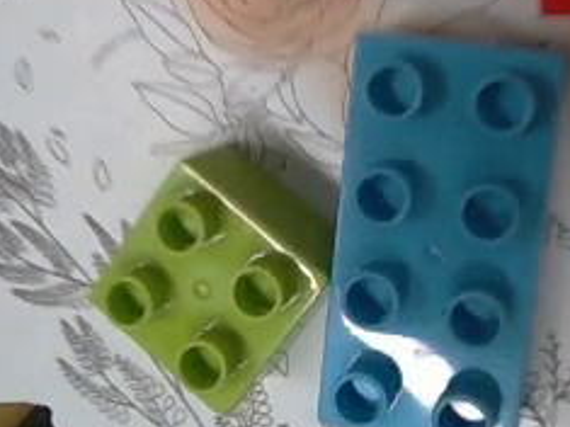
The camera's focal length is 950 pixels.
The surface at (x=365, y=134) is 2.0 centimetres above the table.
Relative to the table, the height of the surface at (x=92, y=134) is 0.0 centimetres.
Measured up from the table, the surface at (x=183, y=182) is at 1.8 centimetres.
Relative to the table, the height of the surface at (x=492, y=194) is 2.0 centimetres.
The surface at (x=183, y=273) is 1.9 centimetres above the table.
